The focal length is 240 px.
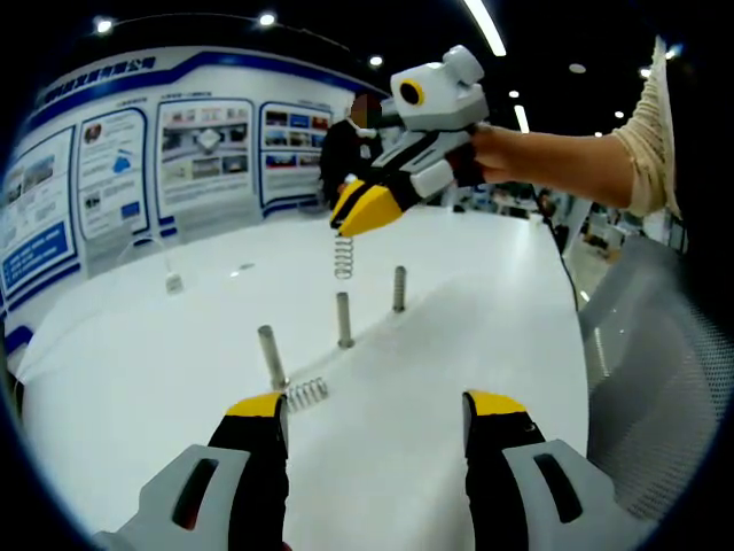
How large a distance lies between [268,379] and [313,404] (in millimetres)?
52

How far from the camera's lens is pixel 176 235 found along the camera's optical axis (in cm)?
154.5

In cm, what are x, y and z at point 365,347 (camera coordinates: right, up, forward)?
(-0.5, -6.8, 24.4)

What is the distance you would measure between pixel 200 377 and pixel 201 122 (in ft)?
7.455

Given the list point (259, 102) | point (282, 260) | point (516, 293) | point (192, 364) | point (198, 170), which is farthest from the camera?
point (259, 102)

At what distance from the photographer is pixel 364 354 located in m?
0.233

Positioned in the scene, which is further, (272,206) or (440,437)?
(272,206)

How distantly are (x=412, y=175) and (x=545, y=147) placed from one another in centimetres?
15.9

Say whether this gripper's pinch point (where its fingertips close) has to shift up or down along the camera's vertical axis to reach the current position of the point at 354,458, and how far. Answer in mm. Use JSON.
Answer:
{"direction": "down", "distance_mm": 58}

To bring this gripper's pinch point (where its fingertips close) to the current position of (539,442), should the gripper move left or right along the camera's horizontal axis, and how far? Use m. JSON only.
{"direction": "right", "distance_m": 0.053}

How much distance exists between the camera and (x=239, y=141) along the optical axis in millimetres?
1731

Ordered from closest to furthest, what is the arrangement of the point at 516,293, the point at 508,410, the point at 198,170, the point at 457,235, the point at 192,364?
1. the point at 508,410
2. the point at 192,364
3. the point at 516,293
4. the point at 457,235
5. the point at 198,170

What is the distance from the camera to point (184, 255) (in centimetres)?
61.1

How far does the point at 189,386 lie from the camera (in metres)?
0.169

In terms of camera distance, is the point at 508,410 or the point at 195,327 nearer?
the point at 508,410

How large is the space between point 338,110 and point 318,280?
9.705ft

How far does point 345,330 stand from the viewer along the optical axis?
235 millimetres

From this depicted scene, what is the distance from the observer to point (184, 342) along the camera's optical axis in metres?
0.227

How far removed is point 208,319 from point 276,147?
2377mm

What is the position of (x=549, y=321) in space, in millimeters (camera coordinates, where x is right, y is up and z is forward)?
(248, -56, 267)

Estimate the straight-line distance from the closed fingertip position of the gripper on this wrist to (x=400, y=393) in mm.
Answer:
80

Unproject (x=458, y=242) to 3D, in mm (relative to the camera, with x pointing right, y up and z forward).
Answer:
(253, 112, 665)

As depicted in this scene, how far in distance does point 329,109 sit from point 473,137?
2977 millimetres

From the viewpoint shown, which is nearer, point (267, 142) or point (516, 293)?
point (516, 293)

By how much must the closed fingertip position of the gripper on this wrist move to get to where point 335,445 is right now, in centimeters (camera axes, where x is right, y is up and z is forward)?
(-2.7, -5.4, 2.2)

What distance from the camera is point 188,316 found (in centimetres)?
28.3

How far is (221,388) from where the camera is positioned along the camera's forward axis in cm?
17.6
